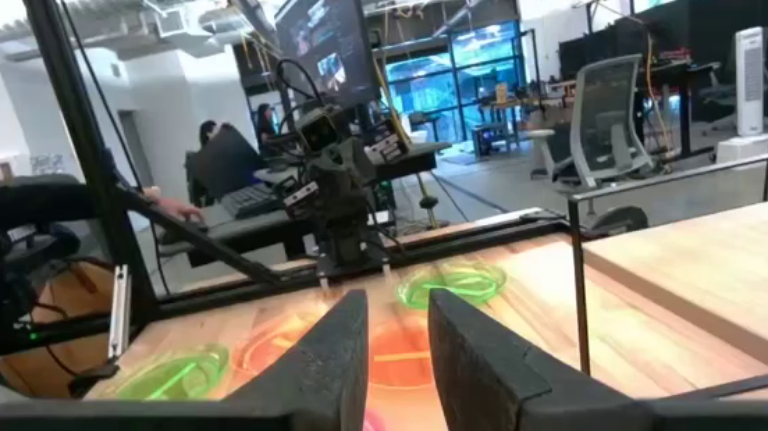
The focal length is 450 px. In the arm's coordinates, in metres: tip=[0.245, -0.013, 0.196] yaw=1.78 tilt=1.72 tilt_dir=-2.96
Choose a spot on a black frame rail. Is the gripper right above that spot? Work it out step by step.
Black frame rail: at (732, 387)
Going straight down, the gripper lands: below the picture
Offset right in the picture ~ 0.249 m
Offset up in the picture ~ 0.213 m
Picture right, in the arm's axes = (cos(yaw), sin(yaw)) = (cos(1.78), sin(1.78)) = (-0.208, 0.978)
Picture up, in the arm's axes = (-sin(yaw), cos(yaw)) = (-0.978, -0.208)
Move = offset right * picture right + offset up * picture up = 0.249 * (-0.208, 0.978) + 0.213 * (-0.978, -0.208) = (-0.260, 0.199) m
Goal = tip + move = (0.245, -0.013) + (-0.260, 0.199) = (-0.015, 0.186) m
Distance to move = sqrt((-0.260)**2 + 0.199**2) = 0.327 m
Lined up (within 0.02 m)? 0.327 >= 0.02, so no
